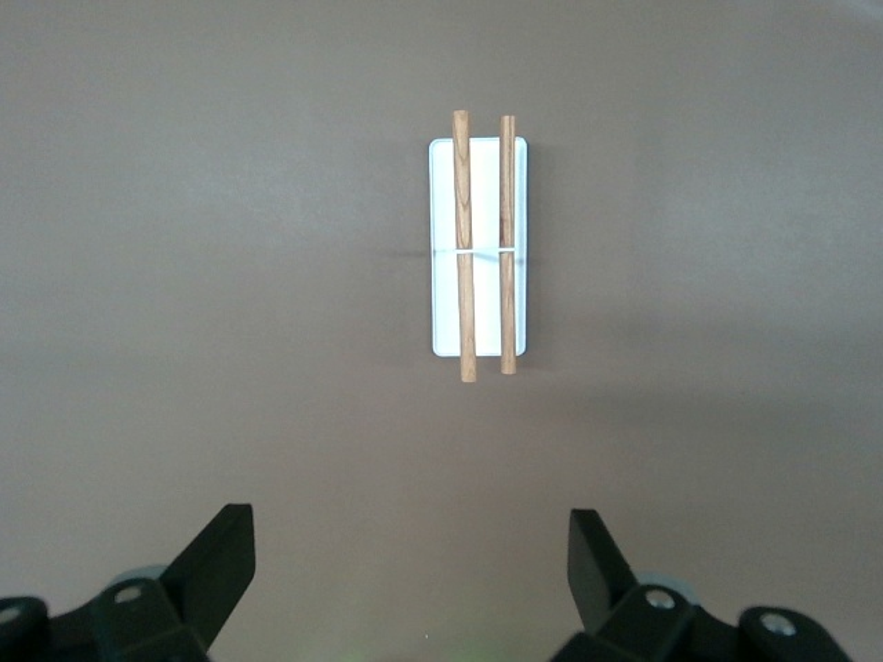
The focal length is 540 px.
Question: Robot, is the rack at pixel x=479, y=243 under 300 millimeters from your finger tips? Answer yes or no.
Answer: no

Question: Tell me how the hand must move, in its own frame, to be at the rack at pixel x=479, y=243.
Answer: right: 43 millimeters, up: 122 millimeters, forward: 376 millimeters

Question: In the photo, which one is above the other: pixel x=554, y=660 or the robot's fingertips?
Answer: the robot's fingertips

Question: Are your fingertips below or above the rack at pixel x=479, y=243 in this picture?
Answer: below

